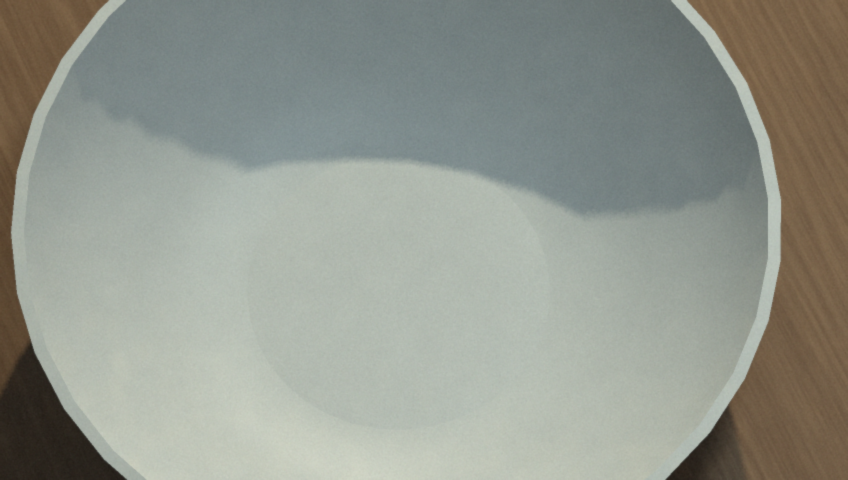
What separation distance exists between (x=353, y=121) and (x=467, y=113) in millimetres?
29

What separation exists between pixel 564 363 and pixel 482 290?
0.093 feet

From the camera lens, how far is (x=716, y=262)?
36.78 inches

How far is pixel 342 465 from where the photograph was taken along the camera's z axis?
0.935 m

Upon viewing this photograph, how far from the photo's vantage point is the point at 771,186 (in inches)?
36.22

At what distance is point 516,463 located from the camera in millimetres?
932

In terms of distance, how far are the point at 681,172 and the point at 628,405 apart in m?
0.061

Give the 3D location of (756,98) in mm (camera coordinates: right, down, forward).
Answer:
(84, -36, 982)

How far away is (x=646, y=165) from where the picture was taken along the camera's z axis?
0.956m

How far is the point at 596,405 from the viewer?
936 mm

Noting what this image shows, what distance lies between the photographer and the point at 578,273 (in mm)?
957

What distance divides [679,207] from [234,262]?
11.1 centimetres

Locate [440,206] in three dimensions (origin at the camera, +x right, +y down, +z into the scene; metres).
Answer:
(0.004, -0.008, 0.966)

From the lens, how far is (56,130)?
93.4 cm

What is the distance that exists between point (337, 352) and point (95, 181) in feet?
0.238

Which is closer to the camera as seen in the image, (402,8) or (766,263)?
(766,263)

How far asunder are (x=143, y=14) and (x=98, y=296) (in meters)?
0.071

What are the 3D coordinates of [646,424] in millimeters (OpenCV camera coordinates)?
(53, 44, 921)

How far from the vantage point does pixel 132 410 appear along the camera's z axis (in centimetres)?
92.2
